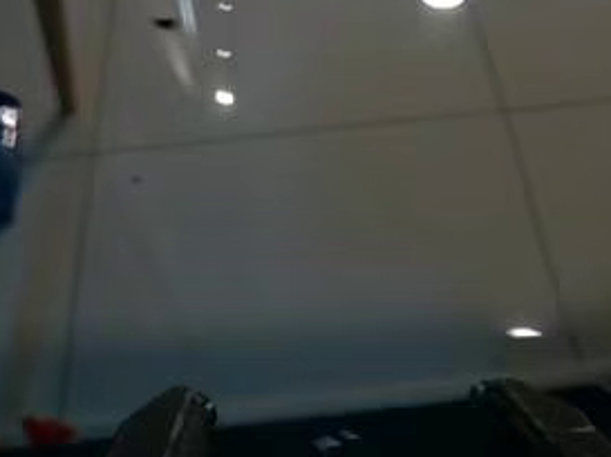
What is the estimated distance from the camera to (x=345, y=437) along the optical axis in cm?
99.5

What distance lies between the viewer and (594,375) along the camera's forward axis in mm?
1013

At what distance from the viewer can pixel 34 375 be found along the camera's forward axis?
110.5 centimetres

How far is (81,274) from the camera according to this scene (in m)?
1.207

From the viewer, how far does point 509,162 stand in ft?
4.153

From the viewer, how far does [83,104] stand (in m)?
1.433

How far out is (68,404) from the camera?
1073 millimetres

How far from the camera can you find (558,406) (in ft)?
0.314
